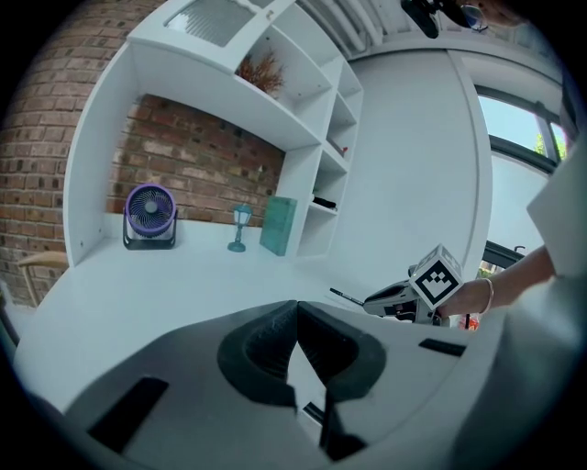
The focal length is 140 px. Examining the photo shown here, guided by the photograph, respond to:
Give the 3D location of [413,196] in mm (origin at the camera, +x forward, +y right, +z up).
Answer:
(580, 608, 190)

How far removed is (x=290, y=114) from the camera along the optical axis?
372 mm

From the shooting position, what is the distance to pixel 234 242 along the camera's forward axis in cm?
52.4

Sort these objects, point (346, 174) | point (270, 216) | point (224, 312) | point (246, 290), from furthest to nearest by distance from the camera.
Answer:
1. point (346, 174)
2. point (270, 216)
3. point (246, 290)
4. point (224, 312)

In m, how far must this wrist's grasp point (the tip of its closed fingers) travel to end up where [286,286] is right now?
0.27

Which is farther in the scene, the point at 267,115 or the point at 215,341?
the point at 267,115

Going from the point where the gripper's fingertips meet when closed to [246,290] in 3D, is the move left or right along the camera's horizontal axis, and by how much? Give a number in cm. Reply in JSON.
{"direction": "left", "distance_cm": 12.2}

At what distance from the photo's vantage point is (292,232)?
23.36 inches

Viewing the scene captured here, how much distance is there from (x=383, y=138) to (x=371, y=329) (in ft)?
3.15

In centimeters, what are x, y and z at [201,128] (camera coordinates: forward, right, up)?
(42.7, -39.0, 43.4)

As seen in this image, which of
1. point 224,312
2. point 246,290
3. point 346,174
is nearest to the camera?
point 224,312

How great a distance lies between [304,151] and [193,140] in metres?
0.48

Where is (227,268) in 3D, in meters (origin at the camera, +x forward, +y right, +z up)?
(0.371, -0.196, -0.101)

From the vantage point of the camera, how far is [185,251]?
380mm

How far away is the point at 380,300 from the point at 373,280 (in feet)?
1.26

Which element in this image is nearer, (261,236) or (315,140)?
(315,140)

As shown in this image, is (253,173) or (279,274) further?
(253,173)

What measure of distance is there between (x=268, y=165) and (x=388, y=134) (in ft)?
2.39

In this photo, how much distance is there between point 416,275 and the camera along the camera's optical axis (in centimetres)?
17.6

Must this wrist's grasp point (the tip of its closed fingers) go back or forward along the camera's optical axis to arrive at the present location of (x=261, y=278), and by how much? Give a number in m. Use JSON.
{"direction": "forward", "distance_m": 0.261}

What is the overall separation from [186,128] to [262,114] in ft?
1.05

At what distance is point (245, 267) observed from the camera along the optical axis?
1.338ft

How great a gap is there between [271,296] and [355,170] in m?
0.78

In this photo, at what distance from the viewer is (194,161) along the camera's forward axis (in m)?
0.46

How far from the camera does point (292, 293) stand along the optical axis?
0.34 meters

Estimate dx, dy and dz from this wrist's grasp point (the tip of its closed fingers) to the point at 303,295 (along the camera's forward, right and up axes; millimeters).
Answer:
(229, 11, -105)

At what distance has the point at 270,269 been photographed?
17.44 inches
